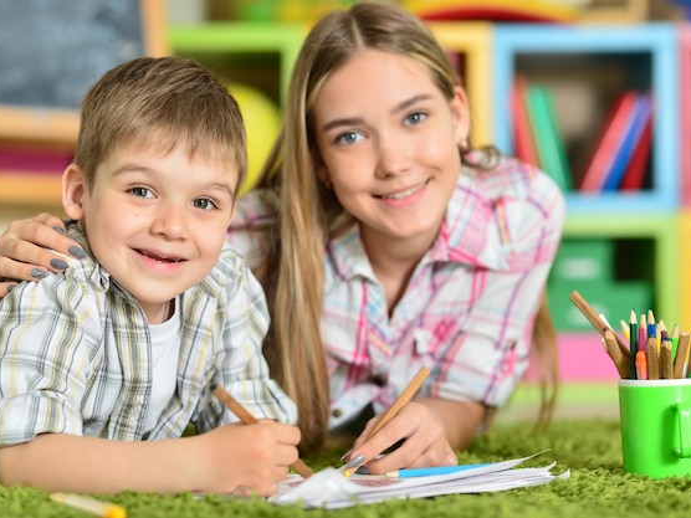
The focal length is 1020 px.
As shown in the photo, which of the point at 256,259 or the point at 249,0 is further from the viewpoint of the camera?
the point at 249,0

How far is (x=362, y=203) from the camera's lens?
1379 mm

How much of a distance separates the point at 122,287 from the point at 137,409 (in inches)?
6.0

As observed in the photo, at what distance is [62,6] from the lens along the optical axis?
7.39ft

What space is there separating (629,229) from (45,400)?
175 cm

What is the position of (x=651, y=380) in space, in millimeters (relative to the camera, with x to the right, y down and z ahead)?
(308, 123, 1032)

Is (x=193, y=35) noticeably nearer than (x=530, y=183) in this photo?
No

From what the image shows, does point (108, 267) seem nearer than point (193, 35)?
Yes

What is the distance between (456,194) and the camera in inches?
59.5

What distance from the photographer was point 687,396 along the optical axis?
1.03m

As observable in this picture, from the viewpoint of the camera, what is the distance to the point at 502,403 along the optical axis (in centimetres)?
150

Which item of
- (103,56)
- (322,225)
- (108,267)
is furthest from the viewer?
(103,56)

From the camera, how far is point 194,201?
3.48 ft

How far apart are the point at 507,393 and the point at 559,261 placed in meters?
1.00

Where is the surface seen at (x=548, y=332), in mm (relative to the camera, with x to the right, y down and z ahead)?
(319, 115, 1611)

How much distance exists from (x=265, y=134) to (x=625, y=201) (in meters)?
0.86

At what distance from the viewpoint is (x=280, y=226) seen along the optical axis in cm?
147

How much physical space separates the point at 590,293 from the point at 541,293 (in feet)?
3.02

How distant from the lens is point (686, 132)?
2.43 metres

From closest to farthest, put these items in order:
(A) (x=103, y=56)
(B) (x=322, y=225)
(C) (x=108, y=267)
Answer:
(C) (x=108, y=267) < (B) (x=322, y=225) < (A) (x=103, y=56)

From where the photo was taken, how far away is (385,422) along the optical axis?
1121 millimetres

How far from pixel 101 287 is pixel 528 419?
117 centimetres

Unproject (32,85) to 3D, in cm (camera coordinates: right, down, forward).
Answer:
(-68, -38, 223)
